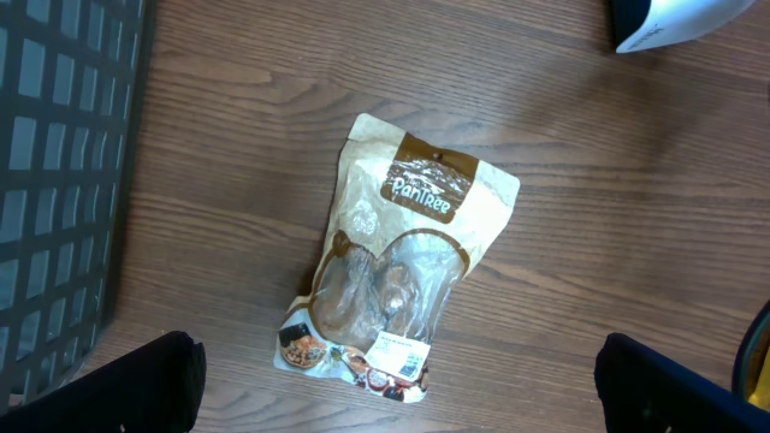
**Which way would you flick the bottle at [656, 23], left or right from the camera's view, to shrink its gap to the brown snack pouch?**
Left.

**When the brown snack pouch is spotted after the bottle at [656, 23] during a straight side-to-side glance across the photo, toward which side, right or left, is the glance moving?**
Left.

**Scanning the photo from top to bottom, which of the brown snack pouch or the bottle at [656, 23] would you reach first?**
The bottle.

